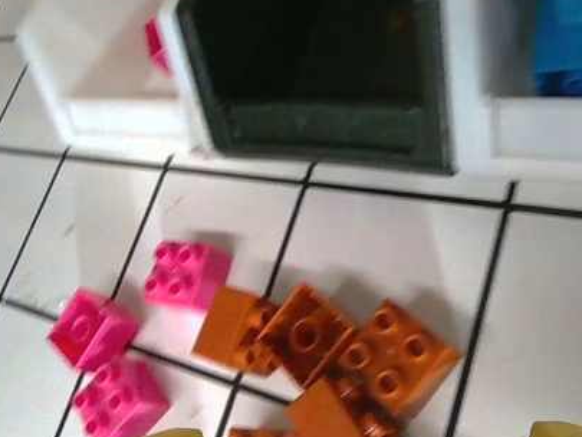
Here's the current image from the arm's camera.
depth reading for the black bin at 324,132 (cm): 23.6
depth reading for the spot at pixel 339,279 (cm): 24.8
depth reading for the spot at pixel 377,401 (cm): 20.1
depth reading for the spot at pixel 230,102 (cm): 26.1
depth reading for the spot at pixel 32,315 (cm): 35.1
